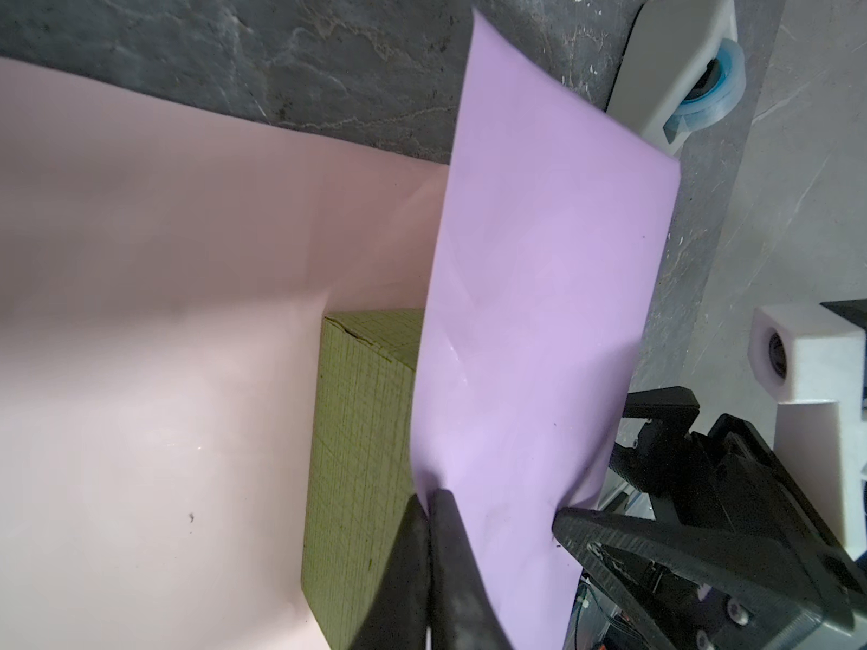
To line up with the paper near column 541, row 439, the gripper must shift right.
The picture puts the paper near column 541, row 439 at a depth of 12.6cm.
